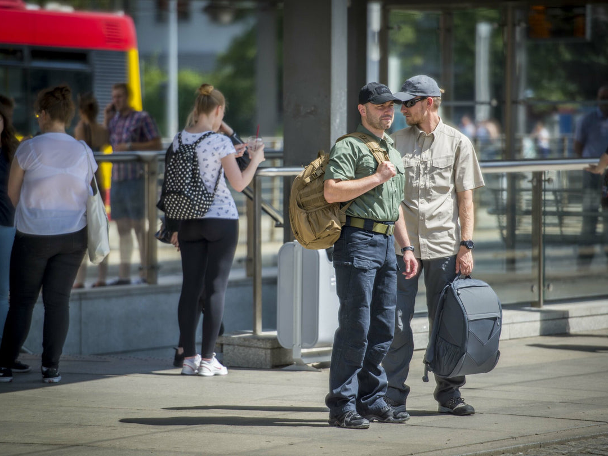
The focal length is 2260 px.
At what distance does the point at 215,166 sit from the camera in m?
14.5

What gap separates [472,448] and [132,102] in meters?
28.9

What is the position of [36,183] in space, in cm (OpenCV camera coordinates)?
(-165, -27, 1395)

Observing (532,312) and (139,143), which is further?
(139,143)

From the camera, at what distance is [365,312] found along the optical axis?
36.3 feet

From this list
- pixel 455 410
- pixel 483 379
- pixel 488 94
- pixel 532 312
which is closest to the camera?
pixel 455 410

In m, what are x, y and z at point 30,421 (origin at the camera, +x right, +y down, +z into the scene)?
(-1.43, 1.01, 11.82)

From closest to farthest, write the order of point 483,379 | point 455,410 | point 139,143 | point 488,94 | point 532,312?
point 455,410
point 483,379
point 532,312
point 139,143
point 488,94

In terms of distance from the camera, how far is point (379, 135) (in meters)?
11.3

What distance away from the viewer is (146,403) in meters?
12.9

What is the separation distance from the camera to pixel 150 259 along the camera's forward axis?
2087 cm

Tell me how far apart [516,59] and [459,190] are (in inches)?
489

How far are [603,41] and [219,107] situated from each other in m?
12.4

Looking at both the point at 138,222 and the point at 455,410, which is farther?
the point at 138,222

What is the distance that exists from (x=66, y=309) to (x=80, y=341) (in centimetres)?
570

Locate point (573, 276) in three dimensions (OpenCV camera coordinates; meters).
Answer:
(2.31, 0.42, 19.36)

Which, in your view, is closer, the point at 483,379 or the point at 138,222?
the point at 483,379

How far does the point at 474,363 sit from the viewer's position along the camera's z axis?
1145cm

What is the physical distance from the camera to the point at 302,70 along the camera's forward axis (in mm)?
15352

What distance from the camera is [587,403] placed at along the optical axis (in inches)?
495

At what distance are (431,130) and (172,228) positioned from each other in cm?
367

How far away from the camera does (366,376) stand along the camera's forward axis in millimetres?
11399

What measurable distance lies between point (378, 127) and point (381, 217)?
0.49m
